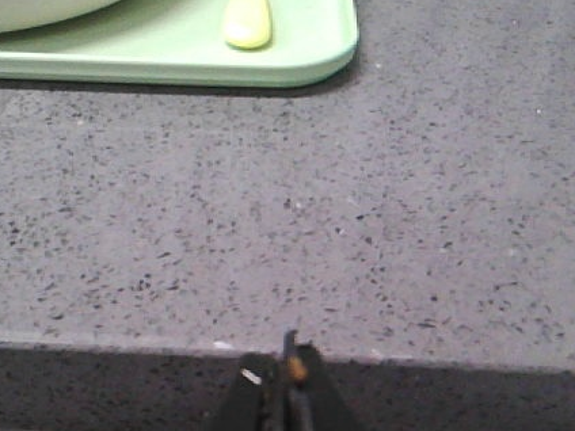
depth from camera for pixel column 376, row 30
Somewhere near 0.323m.

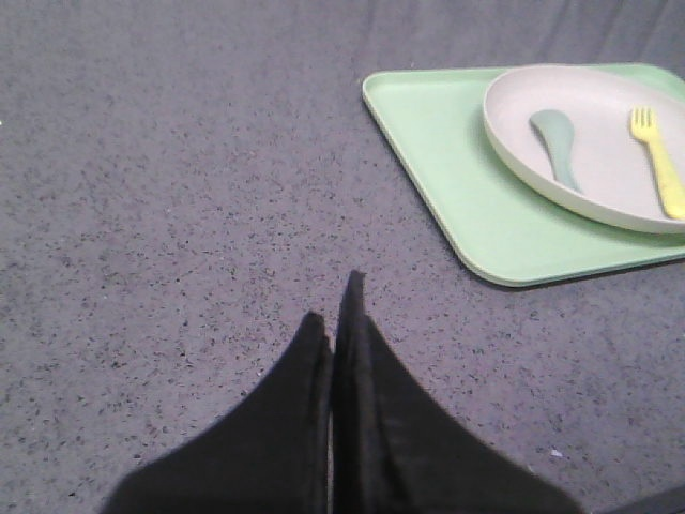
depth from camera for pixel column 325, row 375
Somewhere near 0.107m.

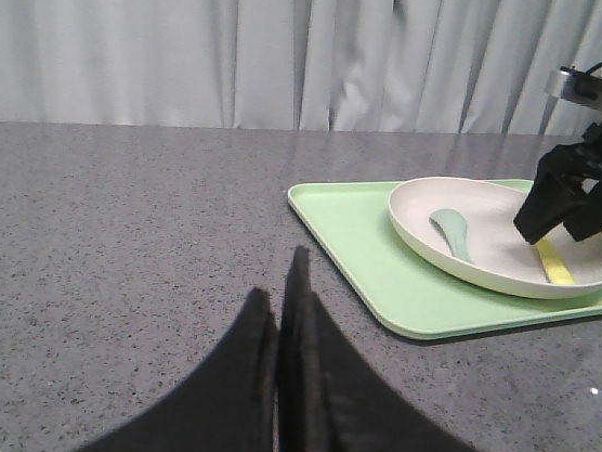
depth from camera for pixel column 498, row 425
Somewhere near 0.344m.

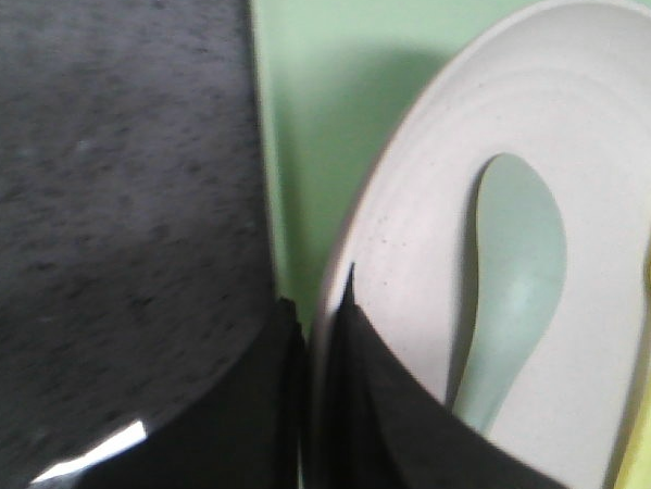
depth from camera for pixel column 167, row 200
Somewhere near 0.191m.

